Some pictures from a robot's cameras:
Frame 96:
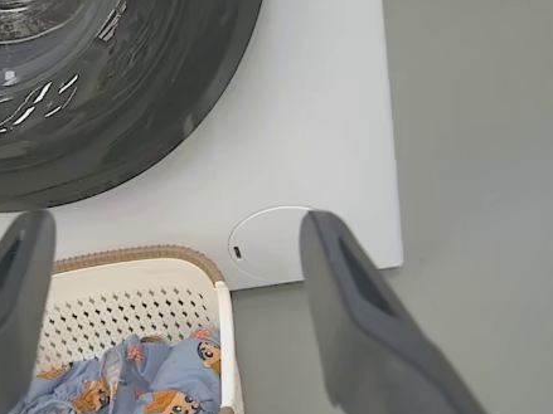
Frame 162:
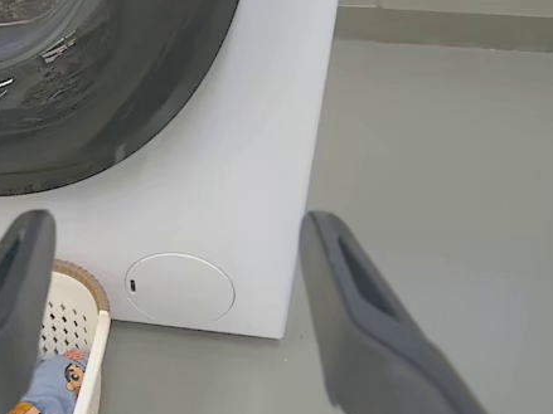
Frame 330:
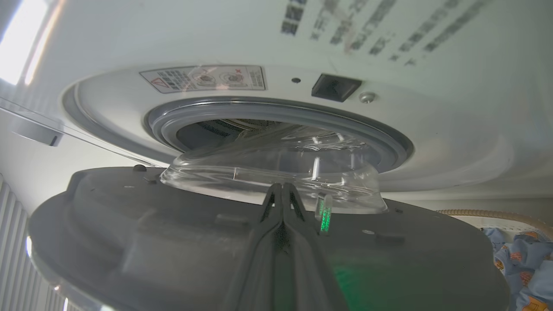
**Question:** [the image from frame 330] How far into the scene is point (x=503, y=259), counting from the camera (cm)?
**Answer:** 34.6 centimeters

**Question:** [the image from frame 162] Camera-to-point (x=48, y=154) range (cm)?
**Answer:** 44.4 centimeters

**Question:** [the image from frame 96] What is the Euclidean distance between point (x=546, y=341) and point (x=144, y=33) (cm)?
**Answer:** 41.5 centimeters

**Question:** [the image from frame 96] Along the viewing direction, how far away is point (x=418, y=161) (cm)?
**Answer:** 75.7 centimeters

